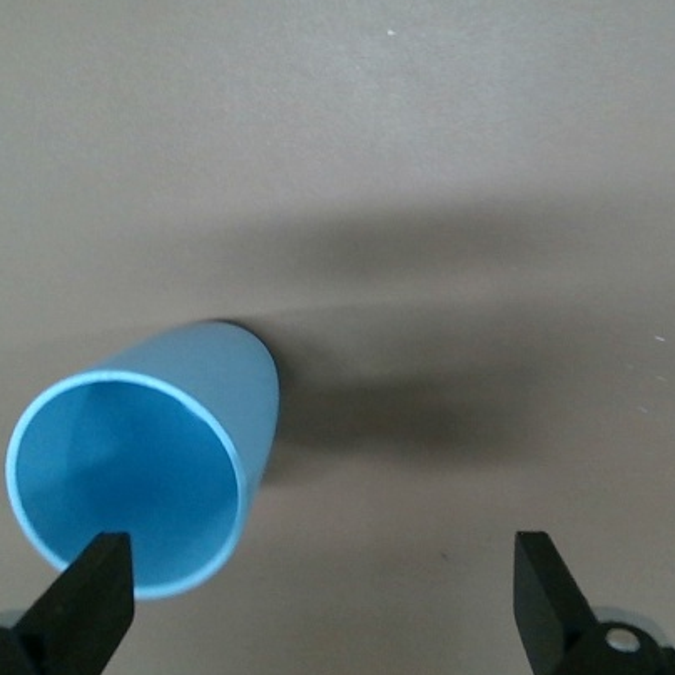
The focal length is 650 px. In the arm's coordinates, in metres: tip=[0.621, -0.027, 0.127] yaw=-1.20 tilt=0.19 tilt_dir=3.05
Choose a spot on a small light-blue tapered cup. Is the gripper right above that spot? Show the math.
Small light-blue tapered cup: pixel (152, 453)
Where the gripper would land: (368, 359)
Offset right in the image ~ -0.091 m
Offset up in the image ~ -0.032 m
Image right, in the arm's axes = (cos(yaw), sin(yaw)) = (cos(-1.20), sin(-1.20)) = (0.362, -0.932)
Image up, in the arm's axes = (-sin(yaw), cos(yaw)) = (0.932, 0.362)
Move = offset right * image right + offset up * image up = -0.091 * (0.362, -0.932) + (-0.032) * (0.932, 0.362) = (-0.063, 0.073) m
Goal = tip + move = (0.621, -0.027) + (-0.063, 0.073) = (0.558, 0.046) m
Distance to move = sqrt((-0.063)**2 + 0.073**2) = 0.096 m
Lined up (within 0.02 m)? 0.096 >= 0.02, so no
